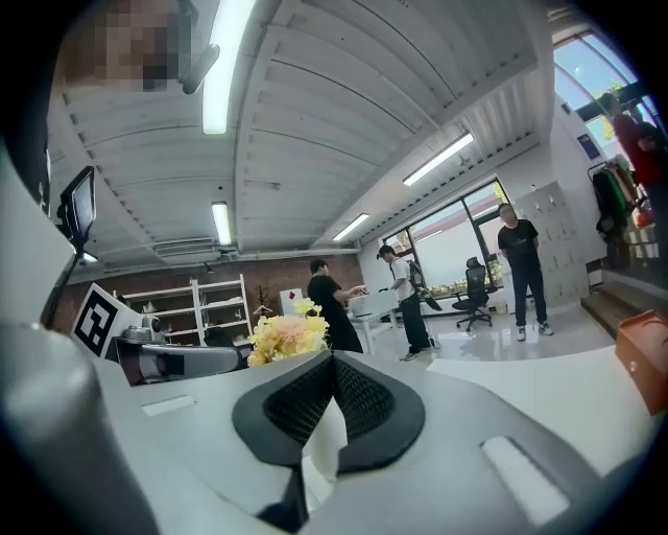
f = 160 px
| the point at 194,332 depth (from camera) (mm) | 2563 |
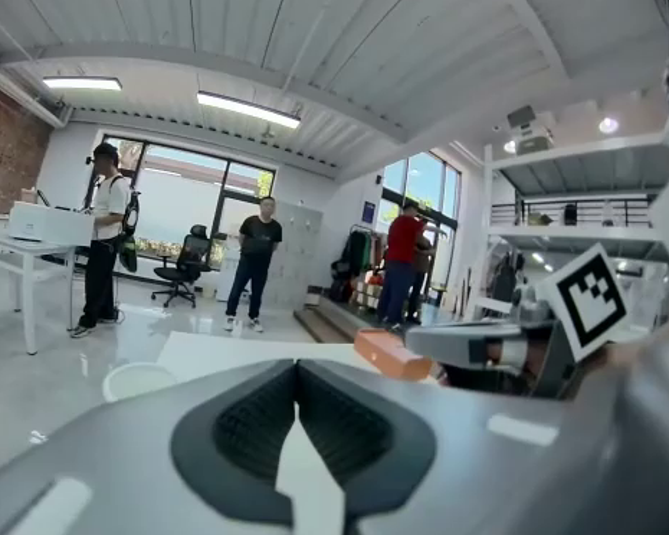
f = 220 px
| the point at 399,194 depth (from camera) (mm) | 5249 |
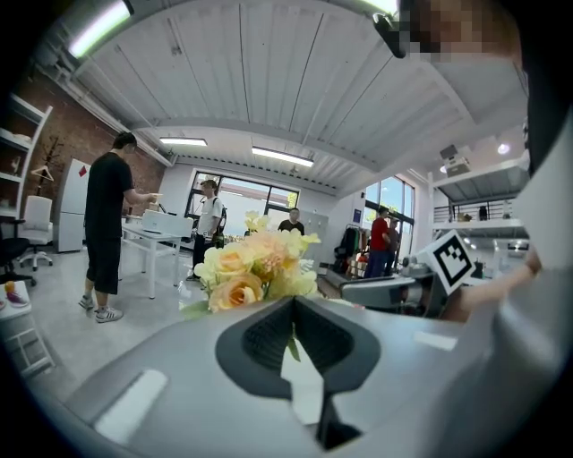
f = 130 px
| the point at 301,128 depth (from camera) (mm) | 1987 |
